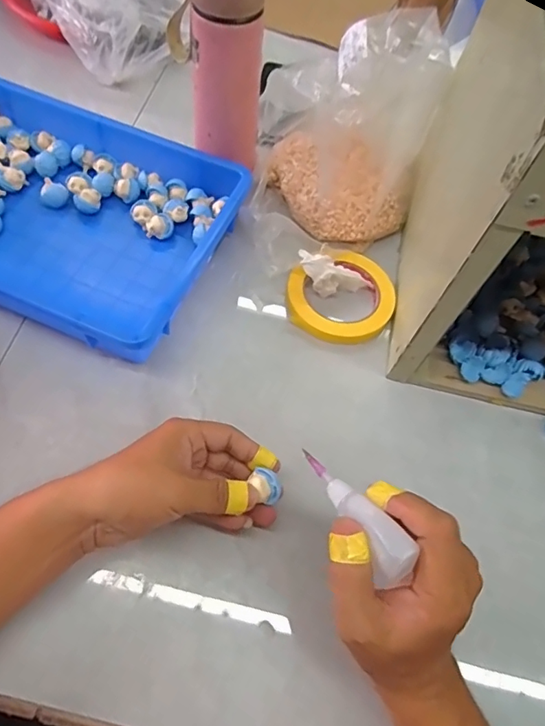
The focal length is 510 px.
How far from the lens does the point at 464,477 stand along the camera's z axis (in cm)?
45.2

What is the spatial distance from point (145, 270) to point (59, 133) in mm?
202

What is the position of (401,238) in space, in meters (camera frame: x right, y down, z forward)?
(0.146, -0.142, 0.578)

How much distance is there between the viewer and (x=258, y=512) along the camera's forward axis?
1.270 ft

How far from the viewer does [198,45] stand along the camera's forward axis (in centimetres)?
44.5

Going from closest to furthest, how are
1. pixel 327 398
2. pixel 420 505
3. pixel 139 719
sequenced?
pixel 420 505, pixel 139 719, pixel 327 398

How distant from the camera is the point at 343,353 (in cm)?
50.3

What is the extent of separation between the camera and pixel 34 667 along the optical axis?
13.99 inches

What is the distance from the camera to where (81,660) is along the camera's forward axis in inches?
14.17

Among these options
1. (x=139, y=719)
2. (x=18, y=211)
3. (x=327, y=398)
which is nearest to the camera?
(x=139, y=719)

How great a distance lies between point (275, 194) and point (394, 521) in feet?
1.365

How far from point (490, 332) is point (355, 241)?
0.169 meters

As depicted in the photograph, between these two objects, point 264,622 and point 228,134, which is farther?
point 228,134

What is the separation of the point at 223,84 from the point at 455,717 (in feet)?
1.725

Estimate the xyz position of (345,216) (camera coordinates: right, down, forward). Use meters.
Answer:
(0.079, -0.160, 0.548)

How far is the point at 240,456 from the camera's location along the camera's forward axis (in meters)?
0.400

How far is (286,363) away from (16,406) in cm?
24.7

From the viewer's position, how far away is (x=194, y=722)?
34.7 cm

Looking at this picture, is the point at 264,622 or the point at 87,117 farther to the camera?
the point at 87,117

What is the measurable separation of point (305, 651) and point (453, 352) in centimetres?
29.2

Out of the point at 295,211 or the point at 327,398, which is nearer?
the point at 327,398

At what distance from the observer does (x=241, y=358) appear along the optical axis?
1.576 ft

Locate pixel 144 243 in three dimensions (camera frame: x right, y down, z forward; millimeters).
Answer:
(-140, -131, 546)
